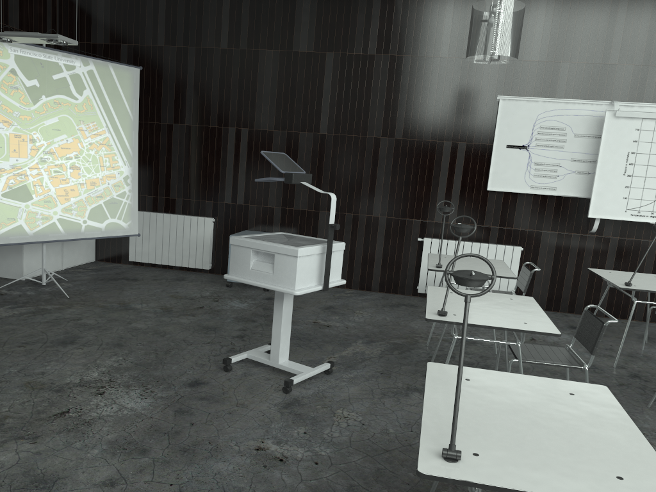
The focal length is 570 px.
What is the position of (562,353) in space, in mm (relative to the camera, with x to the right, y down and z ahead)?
(1414, 650, 3421)

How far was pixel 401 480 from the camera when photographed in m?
2.69

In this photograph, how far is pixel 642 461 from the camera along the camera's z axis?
1.66m

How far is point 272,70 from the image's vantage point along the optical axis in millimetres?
6444

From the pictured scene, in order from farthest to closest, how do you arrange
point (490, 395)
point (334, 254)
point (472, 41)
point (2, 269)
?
point (2, 269)
point (472, 41)
point (334, 254)
point (490, 395)

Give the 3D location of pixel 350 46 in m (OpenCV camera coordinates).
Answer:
(0.25, -2.20, 6.26)

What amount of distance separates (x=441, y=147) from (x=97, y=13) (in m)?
4.35

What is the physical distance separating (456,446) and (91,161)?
5090 millimetres

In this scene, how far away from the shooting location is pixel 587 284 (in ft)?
20.1

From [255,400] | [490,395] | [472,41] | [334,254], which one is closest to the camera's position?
[490,395]

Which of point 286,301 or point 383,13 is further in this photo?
point 383,13

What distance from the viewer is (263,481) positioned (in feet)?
8.52

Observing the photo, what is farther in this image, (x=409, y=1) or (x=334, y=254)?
(x=409, y=1)

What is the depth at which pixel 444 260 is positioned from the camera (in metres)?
5.09

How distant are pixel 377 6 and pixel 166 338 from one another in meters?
4.16

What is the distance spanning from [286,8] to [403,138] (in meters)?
1.97

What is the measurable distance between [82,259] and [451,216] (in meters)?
4.41

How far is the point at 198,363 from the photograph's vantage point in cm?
395

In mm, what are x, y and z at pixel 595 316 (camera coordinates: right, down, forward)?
(1579, 418, 3353)

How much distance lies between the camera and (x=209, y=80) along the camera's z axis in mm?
6586

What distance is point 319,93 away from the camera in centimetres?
638

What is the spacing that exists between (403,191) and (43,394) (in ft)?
13.8
